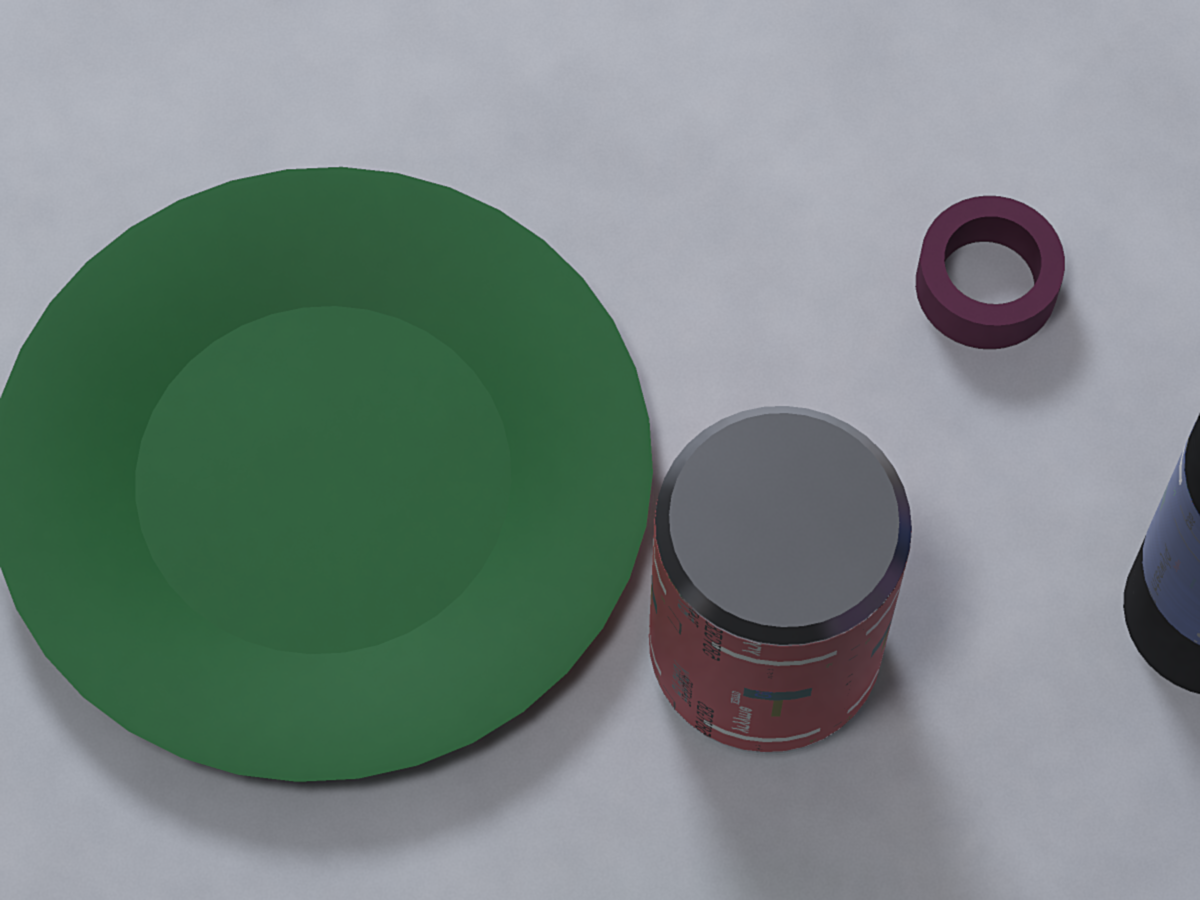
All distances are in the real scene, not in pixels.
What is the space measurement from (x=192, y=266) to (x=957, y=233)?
9.96 inches

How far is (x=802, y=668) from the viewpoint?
0.931 m

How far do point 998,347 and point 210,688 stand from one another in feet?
0.924

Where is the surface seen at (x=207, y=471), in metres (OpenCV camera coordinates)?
(-0.127, 0.007, 1.041)

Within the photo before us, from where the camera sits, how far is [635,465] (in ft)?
3.377

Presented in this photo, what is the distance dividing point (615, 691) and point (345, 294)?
0.535 ft

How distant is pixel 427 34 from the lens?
110.8 centimetres

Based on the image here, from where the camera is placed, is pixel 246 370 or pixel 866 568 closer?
pixel 866 568

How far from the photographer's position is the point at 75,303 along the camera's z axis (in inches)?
41.39

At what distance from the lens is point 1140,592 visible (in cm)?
99.8

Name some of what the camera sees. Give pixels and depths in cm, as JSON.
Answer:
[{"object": "can", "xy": [775, 576], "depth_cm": 91.4}]

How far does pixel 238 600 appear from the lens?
1.024m

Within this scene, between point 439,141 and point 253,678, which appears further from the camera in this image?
point 439,141

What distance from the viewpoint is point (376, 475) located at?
1.040 metres

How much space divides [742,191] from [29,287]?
24.1 cm

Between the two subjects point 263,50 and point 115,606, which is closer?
point 115,606

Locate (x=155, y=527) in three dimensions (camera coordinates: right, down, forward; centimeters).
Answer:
(-14.3, 2.5, 103.3)

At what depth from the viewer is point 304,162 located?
3.572 ft
